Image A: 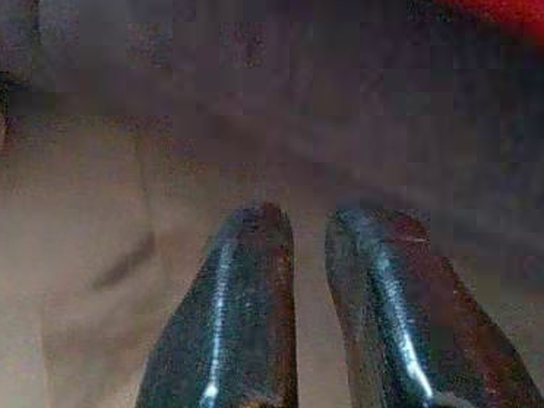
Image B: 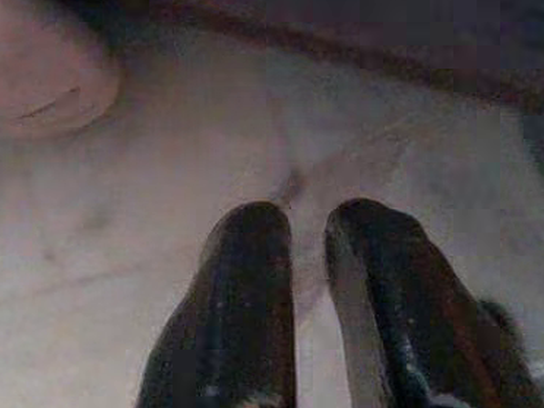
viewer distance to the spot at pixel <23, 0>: 17.0 inches
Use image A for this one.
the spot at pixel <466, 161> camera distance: 10.5 inches
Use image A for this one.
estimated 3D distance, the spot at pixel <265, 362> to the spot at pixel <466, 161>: 8.9 inches
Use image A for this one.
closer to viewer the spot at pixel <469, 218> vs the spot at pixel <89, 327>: The spot at pixel <469, 218>
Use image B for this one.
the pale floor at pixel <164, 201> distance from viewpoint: 26.3 inches
